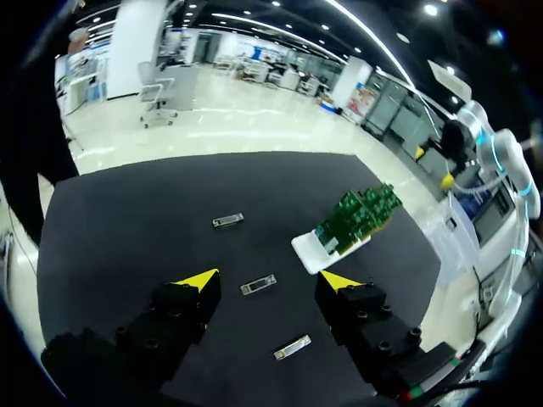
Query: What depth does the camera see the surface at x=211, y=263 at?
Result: 26.4 cm.
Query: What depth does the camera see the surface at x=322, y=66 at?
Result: 504.3 cm.
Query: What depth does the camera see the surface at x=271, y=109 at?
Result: 337.8 cm.
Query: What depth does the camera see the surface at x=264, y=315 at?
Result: 23.5 cm.
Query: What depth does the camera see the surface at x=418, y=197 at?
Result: 308.5 cm.
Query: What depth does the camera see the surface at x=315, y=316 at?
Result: 25.2 cm.
